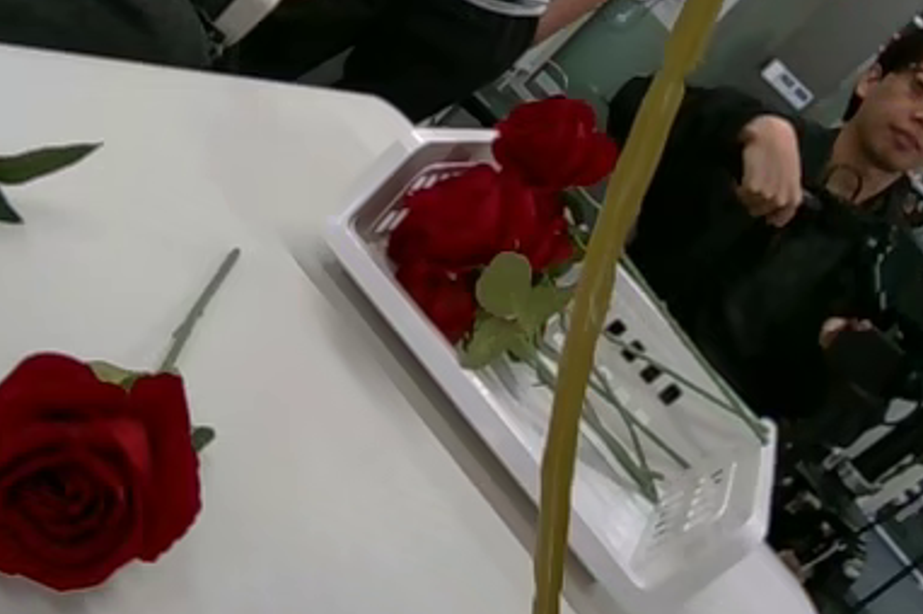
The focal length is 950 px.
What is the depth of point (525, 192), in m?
0.710
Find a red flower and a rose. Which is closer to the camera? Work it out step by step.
Red flower: pixel (61, 475), depth ≈ 34.2 cm
Rose: pixel (450, 303), depth ≈ 69.1 cm
Compare the depths: 34.2 < 69.1
Closer: red flower
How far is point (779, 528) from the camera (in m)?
1.040
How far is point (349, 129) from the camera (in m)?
0.973
